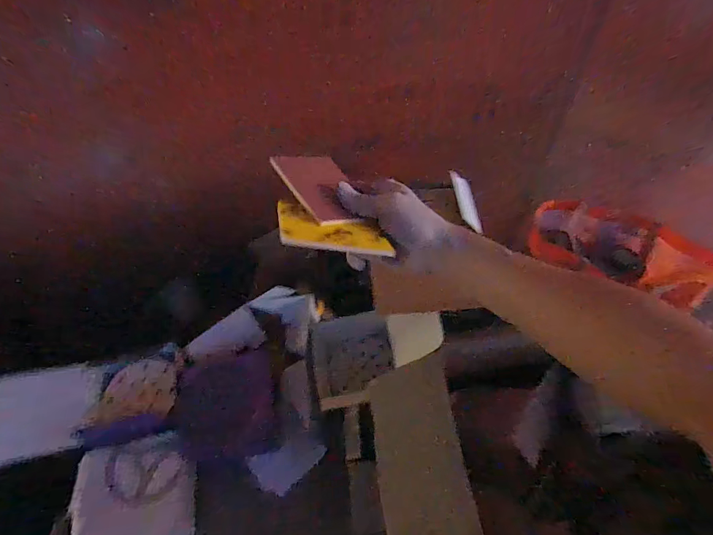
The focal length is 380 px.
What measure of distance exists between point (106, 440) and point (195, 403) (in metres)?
0.15

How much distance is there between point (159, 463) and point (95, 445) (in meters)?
0.11

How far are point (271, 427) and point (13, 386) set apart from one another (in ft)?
1.63

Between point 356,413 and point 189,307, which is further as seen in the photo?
point 189,307

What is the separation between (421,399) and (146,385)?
54.5cm

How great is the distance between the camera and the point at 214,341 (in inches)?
32.85

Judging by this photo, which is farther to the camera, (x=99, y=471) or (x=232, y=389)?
(x=232, y=389)

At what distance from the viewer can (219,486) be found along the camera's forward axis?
2.349 feet

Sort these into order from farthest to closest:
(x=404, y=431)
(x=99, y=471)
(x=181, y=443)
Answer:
(x=181, y=443) → (x=99, y=471) → (x=404, y=431)

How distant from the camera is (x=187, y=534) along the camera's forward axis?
2.198 ft

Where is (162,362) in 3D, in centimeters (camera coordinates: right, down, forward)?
(-39.6, 19.6, 78.1)

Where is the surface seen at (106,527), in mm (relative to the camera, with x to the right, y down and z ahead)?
(-412, 429, 629)

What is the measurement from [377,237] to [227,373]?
23.61 inches

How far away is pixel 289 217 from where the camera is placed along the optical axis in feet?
1.15

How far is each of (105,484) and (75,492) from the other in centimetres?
4.4

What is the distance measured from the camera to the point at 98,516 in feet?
2.07

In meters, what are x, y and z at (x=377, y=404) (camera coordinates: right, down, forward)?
(0.034, 0.221, 0.617)

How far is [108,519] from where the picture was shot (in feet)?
2.08

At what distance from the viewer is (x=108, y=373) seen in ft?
2.51

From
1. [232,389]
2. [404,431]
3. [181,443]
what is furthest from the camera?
[232,389]

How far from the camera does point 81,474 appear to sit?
0.65m

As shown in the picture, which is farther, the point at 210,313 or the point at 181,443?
the point at 210,313

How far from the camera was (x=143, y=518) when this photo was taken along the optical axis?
65.7 centimetres
